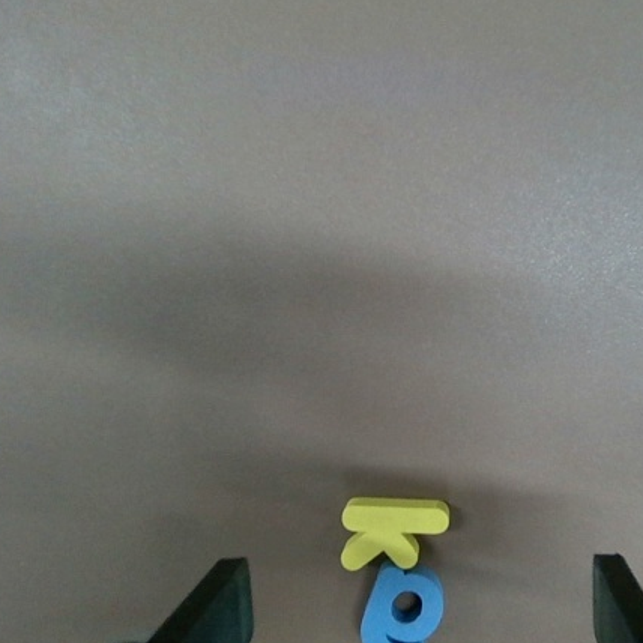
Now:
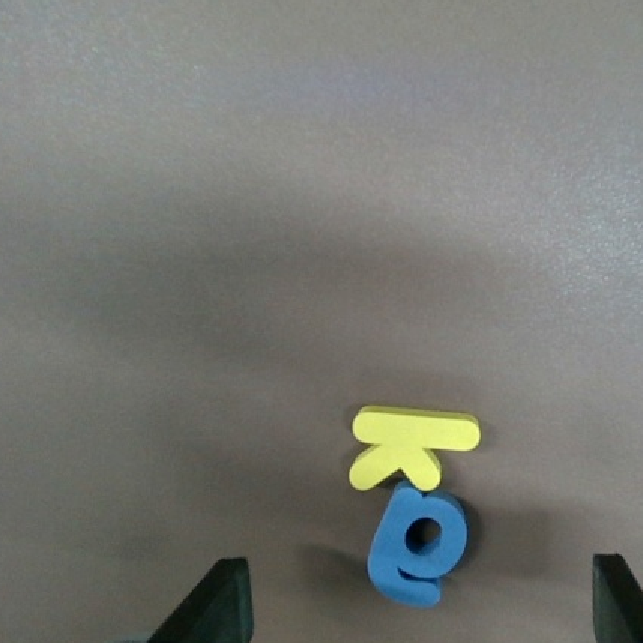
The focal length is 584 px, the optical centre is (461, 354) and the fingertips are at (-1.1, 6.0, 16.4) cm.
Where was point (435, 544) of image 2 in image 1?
[417, 612]
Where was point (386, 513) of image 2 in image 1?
[374, 589]
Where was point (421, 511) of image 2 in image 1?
[404, 586]
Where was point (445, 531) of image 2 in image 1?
[425, 602]
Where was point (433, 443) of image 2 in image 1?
[410, 529]
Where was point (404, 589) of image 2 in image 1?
out of view
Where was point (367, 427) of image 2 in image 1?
[354, 518]
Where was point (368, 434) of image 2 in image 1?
[355, 524]
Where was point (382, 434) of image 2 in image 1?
[366, 523]
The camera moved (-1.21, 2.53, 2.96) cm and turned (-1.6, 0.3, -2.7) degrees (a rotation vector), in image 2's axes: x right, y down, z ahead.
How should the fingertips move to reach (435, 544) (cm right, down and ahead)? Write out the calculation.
Match in image 1: (417, 612)
Lens distortion: small
Without the rotation = (417, 612) rotated by (1.6, -0.3, 2.7) degrees = (403, 590)
Parallax in y = 590 - 544 = 46 px
Pixels from centre = 590 - 354 = 236 px
Depth = (focal length * move down - pixels from centre * move ahead) / parallax = (584 * 2.53 - 236 * 2.96) / 46 = (1477.52 - 698.56) / 46 = 778.96 / 46 = 16.9 cm
Right of the camera = (x - centre x) * depth / focal length = (435 - 461) * 16.9 / 584 = -0.8 cm
Down from the camera = (y - centre y) * depth / focal length = (544 - 354) * 16.9 / 584 = 5.5 cm
From the fingertips = (right, down, depth) - fingertips = (-0.8, 5.5, 16.9) - (-1.1, 6.0, 16.4) = (0.3, -0.5, 0.5) cm
If I closed now, would that point be between the fingertips? maybe
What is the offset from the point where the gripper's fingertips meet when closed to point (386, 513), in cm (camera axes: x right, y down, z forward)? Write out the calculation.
Match in image 1: (374, 589)
Lens distortion: small
Without the rotation = (374, 589) rotated by (1.6, -0.3, 2.7) degrees = (361, 566)
Parallax in y = 566 - 513 = 53 px
Pixels from centre = 566 - 354 = 212 px
Depth = (focal length * move down - pixels from centre * move ahead) / parallax = (584 * 2.53 - 212 * 2.96) / 53 = (1477.52 - 627.52) / 53 = 850 / 53 = 16.0 cm
Right of the camera = (x - centre x) * depth / focal length = (386 - 461) * 16.0 / 584 = -2.1 cm
Down from the camera = (y - centre y) * depth / focal length = (513 - 354) * 16.0 / 584 = 4.4 cm
From the fingertips = (right, down, depth) - fingertips = (-2.1, 4.4, 16.0) - (-1.1, 6.0, 16.4) = (-1.0, -1.6, -0.4) cm
If I closed now, would that point be between the fingertips? maybe
